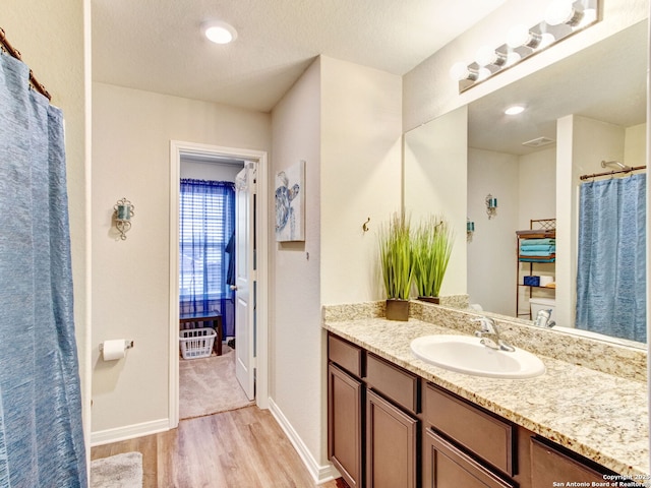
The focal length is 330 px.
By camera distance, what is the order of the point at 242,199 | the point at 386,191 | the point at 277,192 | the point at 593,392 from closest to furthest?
the point at 593,392, the point at 386,191, the point at 277,192, the point at 242,199

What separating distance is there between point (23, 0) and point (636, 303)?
2.39 meters

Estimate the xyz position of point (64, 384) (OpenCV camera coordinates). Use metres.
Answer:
(-0.81, 0.44, 1.03)

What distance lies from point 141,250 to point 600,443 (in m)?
2.64

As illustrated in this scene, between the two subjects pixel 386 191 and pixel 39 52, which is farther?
pixel 386 191

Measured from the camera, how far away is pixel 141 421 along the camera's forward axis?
244 centimetres

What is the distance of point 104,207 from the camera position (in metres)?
2.35

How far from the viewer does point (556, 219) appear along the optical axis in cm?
141

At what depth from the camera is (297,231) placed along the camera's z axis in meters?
2.20

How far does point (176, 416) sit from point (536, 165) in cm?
287

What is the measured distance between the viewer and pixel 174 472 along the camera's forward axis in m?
2.03

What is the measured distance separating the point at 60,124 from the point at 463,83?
71.2 inches

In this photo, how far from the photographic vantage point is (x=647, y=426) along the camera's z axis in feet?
2.70

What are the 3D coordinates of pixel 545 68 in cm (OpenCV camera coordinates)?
(95, -75, 143)

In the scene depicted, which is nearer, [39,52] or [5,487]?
[5,487]

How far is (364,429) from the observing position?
1.64m

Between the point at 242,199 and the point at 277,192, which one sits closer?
the point at 277,192

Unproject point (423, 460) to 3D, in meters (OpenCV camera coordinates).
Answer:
(0.37, 0.82, 1.26)

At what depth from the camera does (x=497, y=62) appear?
5.24 feet

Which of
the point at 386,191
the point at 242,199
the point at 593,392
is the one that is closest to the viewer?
the point at 593,392

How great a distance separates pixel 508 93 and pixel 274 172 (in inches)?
68.9

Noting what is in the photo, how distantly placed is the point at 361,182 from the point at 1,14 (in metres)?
1.68

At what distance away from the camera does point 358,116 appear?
6.83 feet
